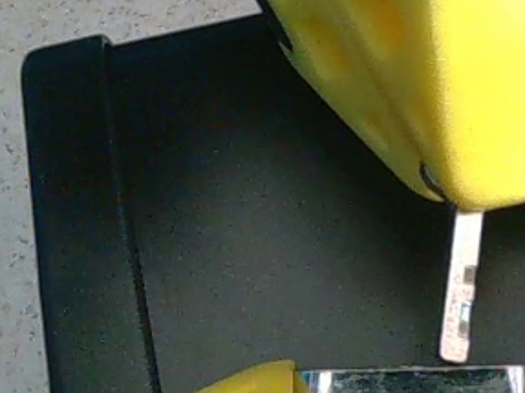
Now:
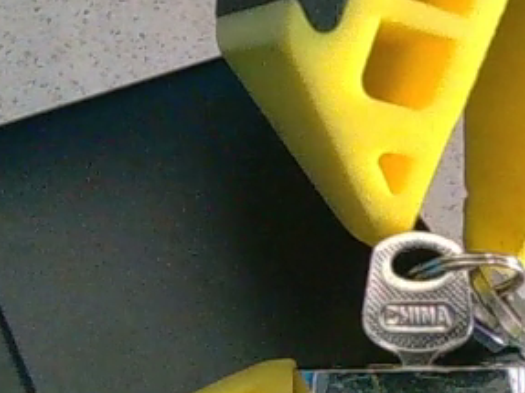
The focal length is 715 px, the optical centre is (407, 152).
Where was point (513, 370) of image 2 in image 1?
on the gripper
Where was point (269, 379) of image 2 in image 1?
on the gripper
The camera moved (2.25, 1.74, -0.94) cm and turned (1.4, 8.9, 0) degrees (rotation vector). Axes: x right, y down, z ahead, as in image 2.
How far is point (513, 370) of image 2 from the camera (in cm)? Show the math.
In image 1: it moves with the camera, so can't triangulate
Estimated depth ~ 8.5 cm
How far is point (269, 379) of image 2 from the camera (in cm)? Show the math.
In image 1: it moves with the camera, so can't triangulate
Estimated depth ~ 8.6 cm
